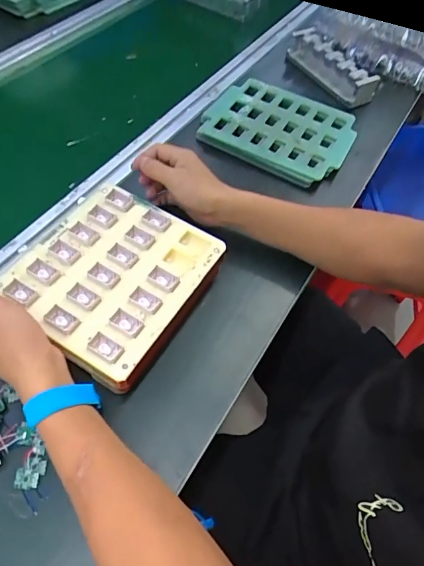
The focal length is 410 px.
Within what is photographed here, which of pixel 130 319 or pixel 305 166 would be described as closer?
pixel 130 319

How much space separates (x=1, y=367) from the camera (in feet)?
1.114

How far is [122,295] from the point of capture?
0.423 meters

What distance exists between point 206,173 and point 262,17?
65.2 centimetres

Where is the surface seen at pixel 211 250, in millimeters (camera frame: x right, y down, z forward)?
(0, -37, 468)

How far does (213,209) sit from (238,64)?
0.432 meters

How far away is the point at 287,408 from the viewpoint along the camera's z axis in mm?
551

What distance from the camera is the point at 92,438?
328 millimetres

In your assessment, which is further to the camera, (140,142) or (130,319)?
(140,142)

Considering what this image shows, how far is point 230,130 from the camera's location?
63.8 cm

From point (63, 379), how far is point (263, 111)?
53.3 centimetres

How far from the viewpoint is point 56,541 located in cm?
35.8

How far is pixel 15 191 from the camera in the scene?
106.4 cm

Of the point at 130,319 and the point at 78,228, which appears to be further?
the point at 78,228

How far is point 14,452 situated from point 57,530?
0.080m

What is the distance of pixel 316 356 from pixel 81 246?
0.371 metres

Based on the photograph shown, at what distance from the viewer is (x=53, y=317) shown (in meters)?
0.408

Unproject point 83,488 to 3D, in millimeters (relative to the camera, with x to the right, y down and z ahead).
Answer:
(-97, 154, 307)

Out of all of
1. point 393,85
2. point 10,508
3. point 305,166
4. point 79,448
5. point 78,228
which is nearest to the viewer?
point 79,448

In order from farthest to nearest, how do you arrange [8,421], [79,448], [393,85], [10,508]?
1. [393,85]
2. [8,421]
3. [10,508]
4. [79,448]

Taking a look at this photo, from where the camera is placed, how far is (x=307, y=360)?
2.007 ft

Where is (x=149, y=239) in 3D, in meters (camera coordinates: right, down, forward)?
(-0.071, -0.050, 0.466)

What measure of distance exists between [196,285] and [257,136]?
310 mm
